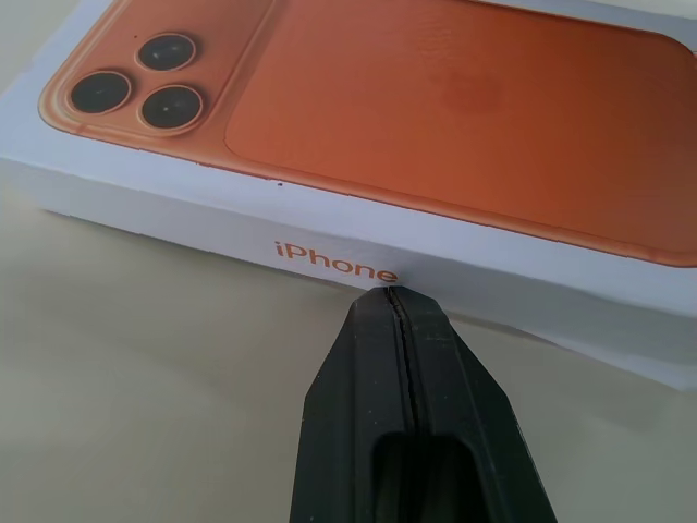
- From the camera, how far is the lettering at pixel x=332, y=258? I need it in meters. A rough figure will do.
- 0.09 meters.
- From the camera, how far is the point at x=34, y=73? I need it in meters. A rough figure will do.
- 0.10 meters.
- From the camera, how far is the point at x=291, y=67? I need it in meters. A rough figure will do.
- 0.10 meters.
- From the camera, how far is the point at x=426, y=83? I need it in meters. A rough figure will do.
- 0.10 meters.
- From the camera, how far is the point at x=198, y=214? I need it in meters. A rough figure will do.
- 0.09 meters.
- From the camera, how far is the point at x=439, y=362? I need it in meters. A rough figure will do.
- 0.06 meters.
